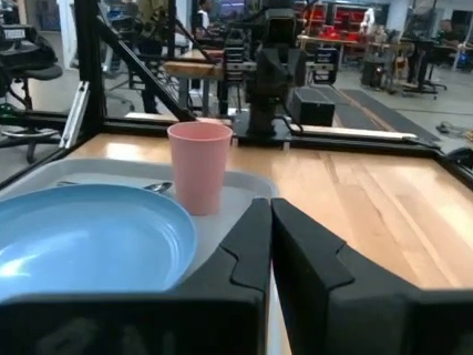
What lateral and vertical jog brings the TCP onto the line toward the plate located at column 83, row 239?
Left 18.7 cm; down 17.1 cm

How far is it from the fingertips to the cup located at column 206, row 166?
33.6 cm

Estimate how much forward motion is left before the fingertips draw even with the plate located at column 83, row 239.
23.6 cm

